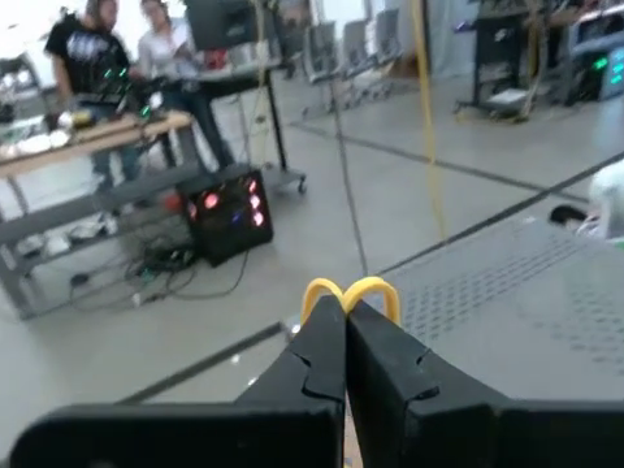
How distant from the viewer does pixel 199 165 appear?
8.436ft

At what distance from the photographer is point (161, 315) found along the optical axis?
2109 mm

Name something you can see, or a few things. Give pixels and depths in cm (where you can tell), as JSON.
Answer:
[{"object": "yellow-tan rubber band", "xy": [349, 293]}, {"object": "bench", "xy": [105, 135], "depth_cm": 203.0}]

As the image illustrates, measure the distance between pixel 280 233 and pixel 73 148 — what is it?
1.271m

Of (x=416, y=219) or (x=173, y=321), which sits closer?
(x=173, y=321)

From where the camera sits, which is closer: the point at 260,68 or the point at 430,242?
the point at 430,242

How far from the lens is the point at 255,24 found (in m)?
2.626

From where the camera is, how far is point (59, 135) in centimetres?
209.7

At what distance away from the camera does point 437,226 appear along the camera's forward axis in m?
2.498

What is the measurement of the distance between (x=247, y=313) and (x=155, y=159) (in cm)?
132.7

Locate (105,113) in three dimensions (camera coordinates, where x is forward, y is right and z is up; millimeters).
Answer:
(2311, -1147, 668)

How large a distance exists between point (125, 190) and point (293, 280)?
1.066 metres

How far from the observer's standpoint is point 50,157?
1.909m

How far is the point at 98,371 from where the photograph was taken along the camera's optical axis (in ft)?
5.935

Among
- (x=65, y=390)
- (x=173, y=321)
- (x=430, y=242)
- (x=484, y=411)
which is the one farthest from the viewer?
(x=430, y=242)

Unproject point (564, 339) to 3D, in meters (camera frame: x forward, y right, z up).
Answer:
(0.315, 0.189, -0.080)

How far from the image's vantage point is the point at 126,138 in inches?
81.87

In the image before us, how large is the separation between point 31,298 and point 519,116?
4339 millimetres
